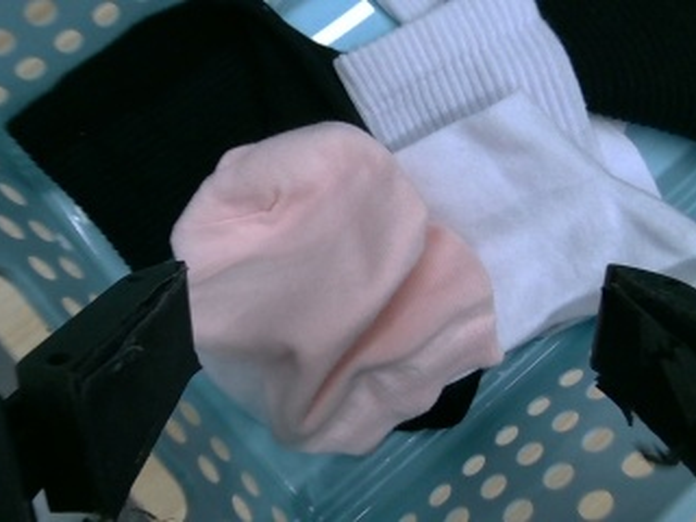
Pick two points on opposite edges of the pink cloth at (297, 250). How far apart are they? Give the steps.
Physical size: about 10.7 cm
Edge pixels: (230, 151), (410, 416)
Apparent size = sqrt((410 - 230)^2 + (416 - 151)^2) = 320 px
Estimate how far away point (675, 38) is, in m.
0.165
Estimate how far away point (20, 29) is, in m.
0.138
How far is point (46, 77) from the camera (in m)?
0.157
